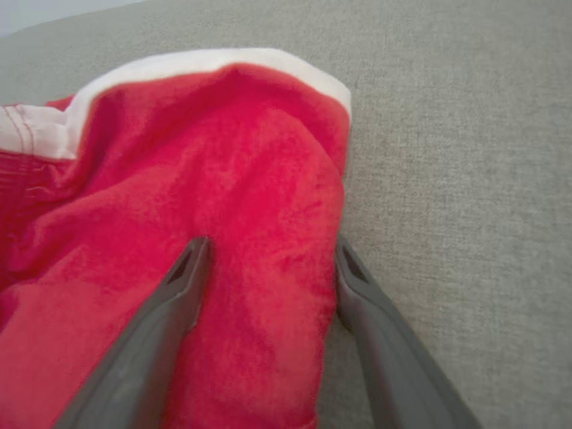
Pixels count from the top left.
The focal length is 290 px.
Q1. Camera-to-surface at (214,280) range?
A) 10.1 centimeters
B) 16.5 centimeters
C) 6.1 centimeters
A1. A

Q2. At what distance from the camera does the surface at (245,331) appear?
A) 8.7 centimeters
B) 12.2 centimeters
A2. A

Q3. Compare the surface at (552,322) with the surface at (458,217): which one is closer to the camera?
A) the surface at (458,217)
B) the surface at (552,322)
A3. B

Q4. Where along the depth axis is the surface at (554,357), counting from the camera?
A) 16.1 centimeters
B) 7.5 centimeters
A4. B

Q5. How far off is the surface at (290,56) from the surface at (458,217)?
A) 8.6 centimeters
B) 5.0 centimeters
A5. A

